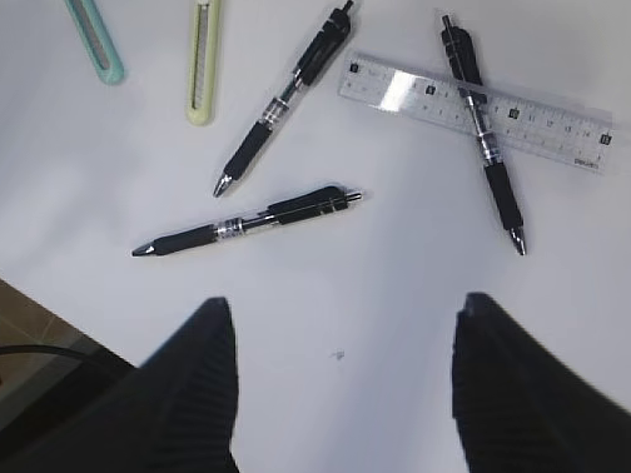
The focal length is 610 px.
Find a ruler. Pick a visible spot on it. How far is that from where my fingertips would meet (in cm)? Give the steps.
Where the fingertips would meet: at (341, 312), depth: about 12.1 cm
Ruler: at (571, 135), depth: about 34.6 cm
Forward = object depth - fingertip depth = 34.6 - 12.1 = 22.5 cm
Right of the fingertips: about 12.7 cm
Down from the fingertips: about -5.2 cm
Straight-line distance = sqrt(forward^2 + right^2 + down^2) = sqrt(22.5^2 + 12.7^2 + (-5.2)^2) = 26.4 cm
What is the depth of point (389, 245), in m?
0.368
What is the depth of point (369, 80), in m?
0.377
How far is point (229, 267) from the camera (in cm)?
38.4
